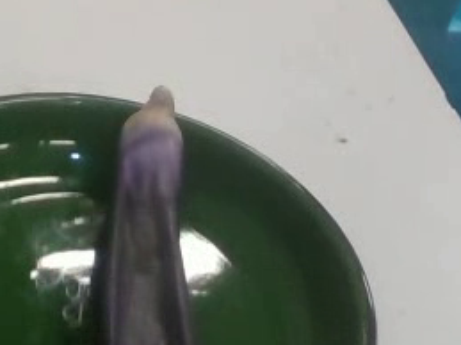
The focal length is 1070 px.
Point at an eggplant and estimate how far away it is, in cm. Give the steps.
Position in the image: (146, 328)
Endpoints: (103, 283), (183, 278)
Size in pixels = √((183 - 103)² + (283 - 278)²) = 80 px
Physical size ≈ 3.2 cm
Distance from the camera = focal length · physical size / size in pixels = 1070 · 3.2 / 80 = 42.8 cm
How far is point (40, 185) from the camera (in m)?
0.49
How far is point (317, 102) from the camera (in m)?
0.61
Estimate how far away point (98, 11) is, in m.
0.62
